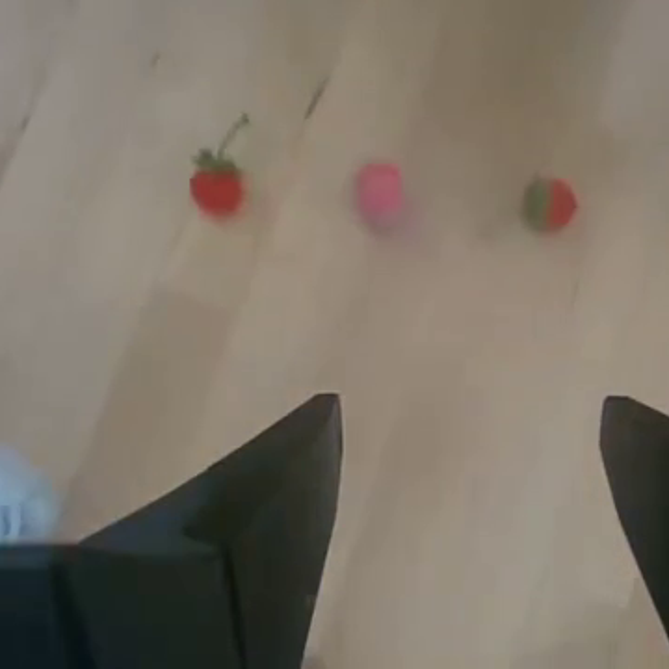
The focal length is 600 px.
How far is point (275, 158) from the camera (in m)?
0.31
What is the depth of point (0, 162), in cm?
30.7
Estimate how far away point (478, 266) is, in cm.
31.1
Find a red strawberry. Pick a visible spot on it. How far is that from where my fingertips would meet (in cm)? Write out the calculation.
Where the fingertips would meet: at (464, 437), depth ≈ 10.9 cm
Red strawberry: at (550, 203), depth ≈ 31.5 cm
Ahead = object depth − fingertip depth = 31.5 − 10.9 = 20.6 cm
Right of the fingertips ≈ 6.6 cm
Down from the fingertips ≈ -8.8 cm
Distance = √(ahead² + right² + down²) = √(20.6² + 6.6² + (-8.8)²) = 23.4 cm
